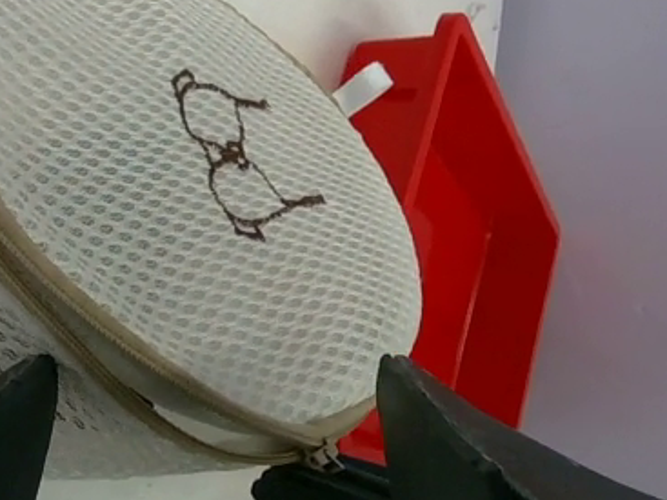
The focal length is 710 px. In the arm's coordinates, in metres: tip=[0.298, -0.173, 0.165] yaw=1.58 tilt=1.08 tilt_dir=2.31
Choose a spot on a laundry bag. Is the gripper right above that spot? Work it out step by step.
Laundry bag: pixel (160, 217)
Where the gripper would land: (192, 348)
Gap right in the picture: about 0.011 m (as if seen from straight overhead; perspective puts the point's pixel left of the landing spot)
Gap up in the picture: about 0.025 m
Picture right, in the arm's axes = (cos(yaw), sin(yaw)) = (cos(1.58), sin(1.58)) = (-0.009, 1.000)
Picture up, in the arm's axes = (-sin(yaw), cos(yaw)) = (-1.000, -0.009)
Move = gap right * picture right + gap up * picture up = 0.011 * (-0.009, 1.000) + 0.025 * (-1.000, -0.009) = (-0.025, 0.011) m
Goal = tip + move = (0.298, -0.173) + (-0.025, 0.011) = (0.273, -0.162) m
Distance to move = sqrt((-0.025)^2 + 0.011^2) = 0.027 m
Lined up (within 0.02 m)? 0.027 >= 0.02, so no
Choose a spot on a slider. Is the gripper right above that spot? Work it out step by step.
Slider: pixel (317, 460)
Where the gripper would land: (192, 348)
Gap right in the picture: about 0.024 m
Gap up in the picture: about -0.031 m
Picture right, in the arm's axes = (cos(yaw), sin(yaw)) = (cos(1.58), sin(1.58)) = (-0.009, 1.000)
Picture up, in the arm's axes = (-sin(yaw), cos(yaw)) = (-1.000, -0.009)
Move = gap right * picture right + gap up * picture up = 0.024 * (-0.009, 1.000) + (-0.031) * (-1.000, -0.009) = (0.031, 0.024) m
Goal = tip + move = (0.298, -0.173) + (0.031, 0.024) = (0.329, -0.149) m
Distance to move = sqrt(0.031^2 + 0.024^2) = 0.039 m
Lined up (within 0.02 m)? 0.039 >= 0.02, so no
